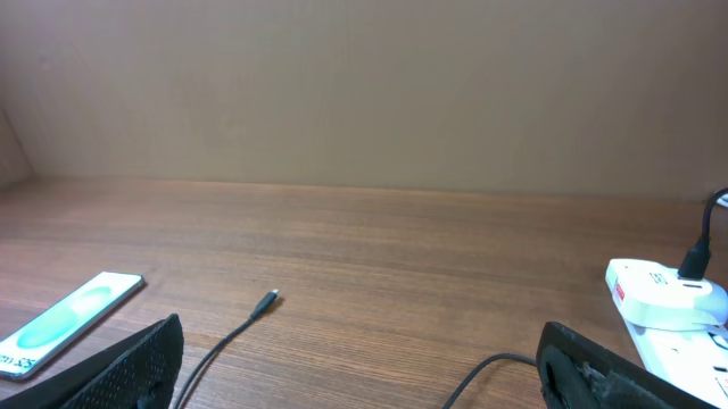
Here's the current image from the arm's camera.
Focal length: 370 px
Tell me the sideways offset of the phone relative to the end effector. Report lengths in metres. Tell me briefly. Approximately 0.311 m left.
Tell me the along-axis distance from the gripper's tips to the phone. Report lengths in metres. Tell me briefly. Approximately 0.203 m.
